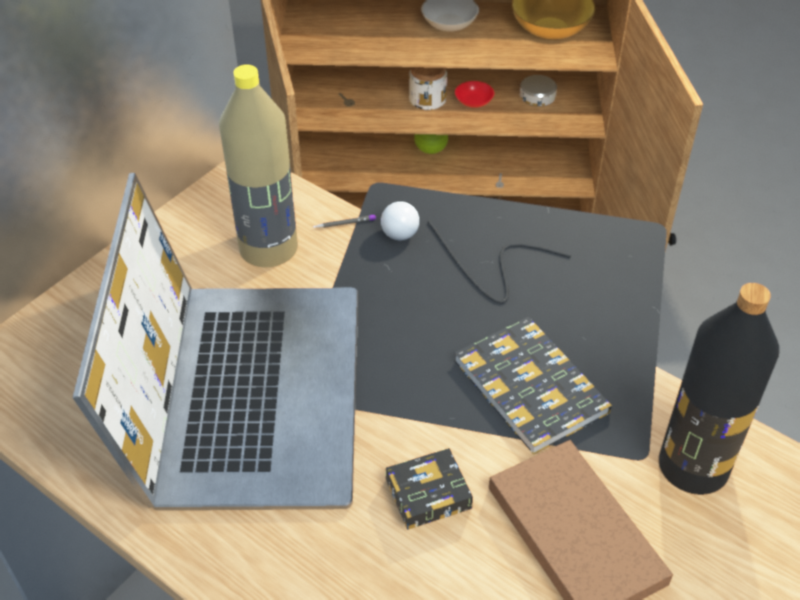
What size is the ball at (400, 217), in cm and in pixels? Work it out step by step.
Actual size ~ 5.4 cm
Edges: (400, 202), (400, 239)
Size in the image = 239 - 202 = 37 px
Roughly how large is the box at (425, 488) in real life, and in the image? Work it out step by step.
Actual size ~ 8.7 cm
Edges: (394, 499), (462, 477)
Size in the image = sqrt((462 - 394)**2 + (499 - 477)**2) = 71 px
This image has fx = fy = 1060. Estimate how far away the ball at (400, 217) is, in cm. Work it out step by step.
Depth = focal length * actual size / size in the image = 1060 * 5.4 / 37 = 154.7 cm
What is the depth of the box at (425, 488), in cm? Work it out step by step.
Depth = focal length * actual size / size in the image = 1060 * 8.7 / 71 = 129.9 cm
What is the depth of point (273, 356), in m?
1.414
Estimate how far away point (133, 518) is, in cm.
126.2
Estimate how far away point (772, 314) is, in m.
2.533
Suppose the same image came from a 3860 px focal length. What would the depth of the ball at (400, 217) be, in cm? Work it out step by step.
Depth = focal length * actual size / size in the image = 3860 * 5.4 / 37 = 563.4 cm
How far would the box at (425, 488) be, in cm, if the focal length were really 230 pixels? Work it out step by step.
Depth = focal length * actual size / size in the image = 230 * 8.7 / 71 = 28.2 cm
